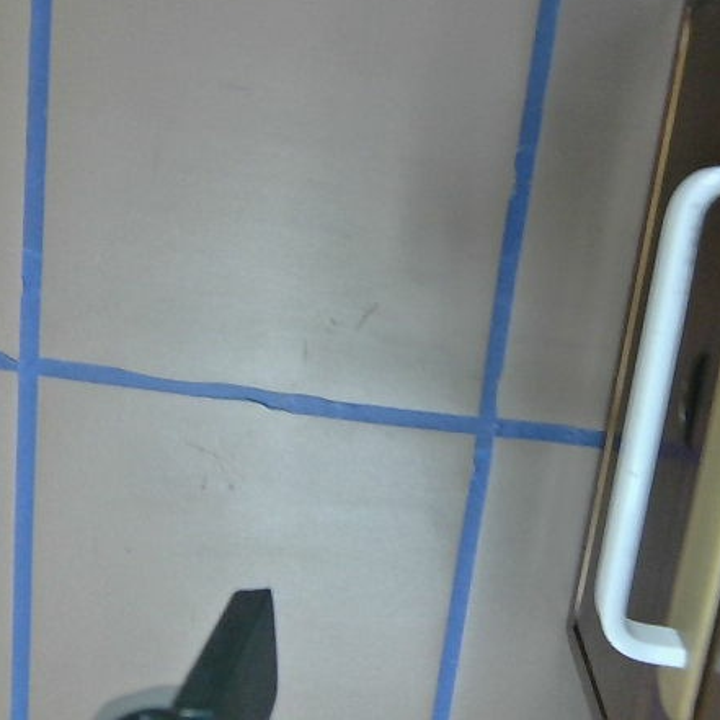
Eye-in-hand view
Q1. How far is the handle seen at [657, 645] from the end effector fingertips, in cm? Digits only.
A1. 12.3

